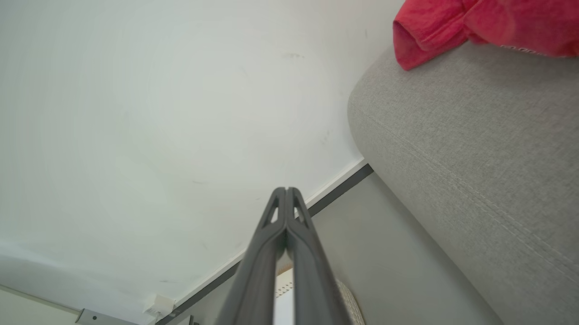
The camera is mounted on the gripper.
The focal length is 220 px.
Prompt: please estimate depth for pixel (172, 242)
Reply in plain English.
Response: From where the picture was taken, pixel (172, 242) is about 769 mm away.

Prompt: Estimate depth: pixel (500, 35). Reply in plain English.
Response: Pixel (500, 35) is at a depth of 161 mm.

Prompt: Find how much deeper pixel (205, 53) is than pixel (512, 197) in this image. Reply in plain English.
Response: The depth gap between pixel (512, 197) and the farther pixel (205, 53) is 322 mm.

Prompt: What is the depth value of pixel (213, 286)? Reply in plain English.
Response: From the lens, pixel (213, 286) is about 925 mm away.

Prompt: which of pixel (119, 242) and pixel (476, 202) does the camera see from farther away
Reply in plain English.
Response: In this photo, of pixel (119, 242) and pixel (476, 202), the more distant one is pixel (119, 242).

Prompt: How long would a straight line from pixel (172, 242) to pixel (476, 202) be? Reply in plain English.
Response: The distance from pixel (172, 242) to pixel (476, 202) is 843 mm.

